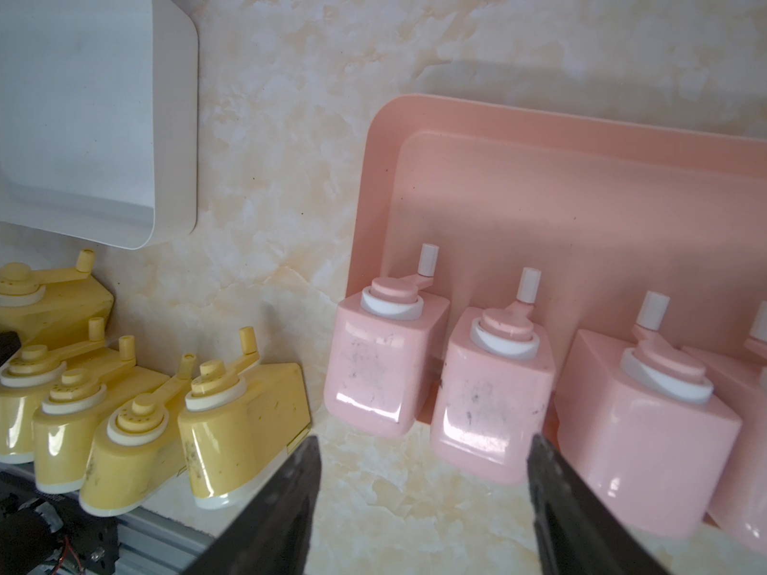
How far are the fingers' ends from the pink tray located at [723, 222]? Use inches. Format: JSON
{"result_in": 8.4}
